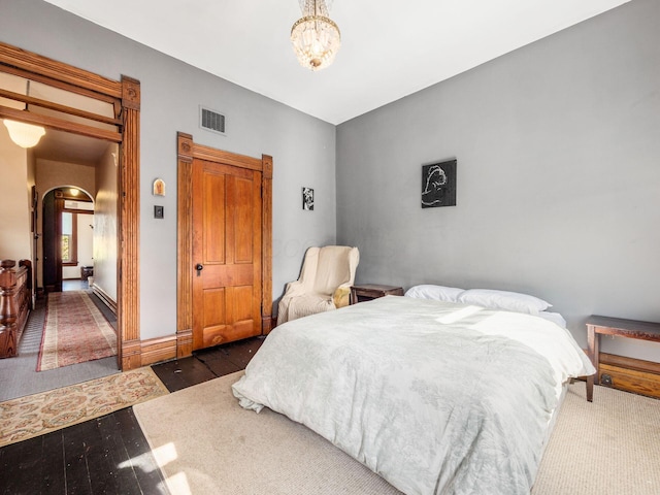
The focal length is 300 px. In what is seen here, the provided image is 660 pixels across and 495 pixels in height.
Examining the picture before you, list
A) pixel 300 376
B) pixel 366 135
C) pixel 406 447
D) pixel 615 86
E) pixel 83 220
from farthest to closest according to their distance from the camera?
pixel 83 220 > pixel 366 135 > pixel 615 86 > pixel 300 376 > pixel 406 447

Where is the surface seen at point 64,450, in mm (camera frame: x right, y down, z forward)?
(-1537, 1173, 1721)

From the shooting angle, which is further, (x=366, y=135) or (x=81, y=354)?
(x=366, y=135)

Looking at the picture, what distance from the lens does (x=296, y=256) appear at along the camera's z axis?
436cm

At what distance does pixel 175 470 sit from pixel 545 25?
14.3 feet

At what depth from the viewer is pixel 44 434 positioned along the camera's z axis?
186 cm

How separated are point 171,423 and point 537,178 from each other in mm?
3699

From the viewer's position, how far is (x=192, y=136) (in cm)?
323

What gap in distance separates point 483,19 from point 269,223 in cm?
304

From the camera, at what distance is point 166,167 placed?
3068 mm

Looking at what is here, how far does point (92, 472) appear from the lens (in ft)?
5.10

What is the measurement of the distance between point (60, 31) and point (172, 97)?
2.96ft

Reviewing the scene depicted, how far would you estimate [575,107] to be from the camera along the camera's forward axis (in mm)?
2682

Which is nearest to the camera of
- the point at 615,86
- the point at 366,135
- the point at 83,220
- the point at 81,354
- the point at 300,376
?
the point at 300,376

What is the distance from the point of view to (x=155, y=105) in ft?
9.80

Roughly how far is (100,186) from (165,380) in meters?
6.15

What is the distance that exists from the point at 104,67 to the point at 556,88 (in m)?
4.16

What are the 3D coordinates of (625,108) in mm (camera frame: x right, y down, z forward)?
(2442, -1146, 2457)

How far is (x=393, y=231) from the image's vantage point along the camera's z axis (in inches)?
162

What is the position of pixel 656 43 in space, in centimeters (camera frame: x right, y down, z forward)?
(256, -160, 233)

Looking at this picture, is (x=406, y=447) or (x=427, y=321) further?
(x=427, y=321)

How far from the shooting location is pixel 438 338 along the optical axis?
68.5 inches

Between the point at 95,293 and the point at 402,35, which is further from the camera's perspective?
the point at 95,293
